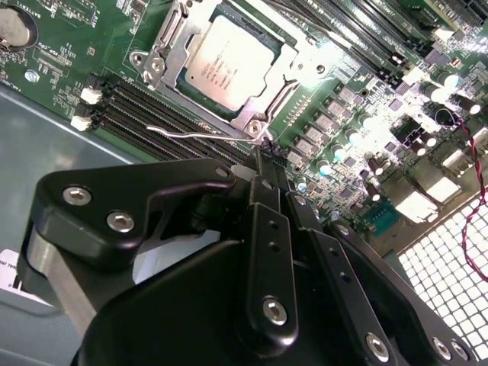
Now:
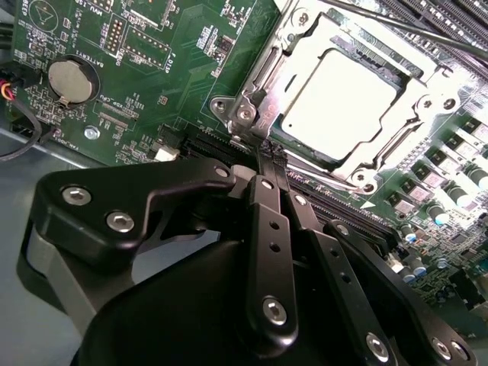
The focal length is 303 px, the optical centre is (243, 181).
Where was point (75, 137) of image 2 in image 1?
[18, 79]
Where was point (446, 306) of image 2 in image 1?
hidden
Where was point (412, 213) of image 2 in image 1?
[305, 167]
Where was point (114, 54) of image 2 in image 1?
[49, 7]
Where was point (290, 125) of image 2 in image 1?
[192, 77]
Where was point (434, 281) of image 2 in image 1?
hidden
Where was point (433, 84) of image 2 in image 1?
[303, 50]
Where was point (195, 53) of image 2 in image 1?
[116, 12]
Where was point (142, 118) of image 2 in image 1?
[75, 66]
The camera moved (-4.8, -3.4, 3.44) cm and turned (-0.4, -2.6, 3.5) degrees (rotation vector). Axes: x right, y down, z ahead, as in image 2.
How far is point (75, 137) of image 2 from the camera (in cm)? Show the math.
Match in image 1: (18, 79)
Lens distortion: small
With the camera's turn undone = (18, 79) rotated by (0.4, 2.6, -3.5) degrees = (33, 93)
Shift in y = 93 - 137 = -44 px
Pixels from centre = 93 - 181 = -88 px
Depth = (focal length * move down - pixels from centre * move ahead) / shift = (303 * (-3.4) - (-88) * 3.44) / (-44) = (-1030.2 - (-302.72)) / (-44) = -727.48 / (-44) = 16.5 cm
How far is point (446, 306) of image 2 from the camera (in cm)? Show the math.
Match in image 1: hidden, so can't triangulate
Depth by eye ≈ 21.5 cm
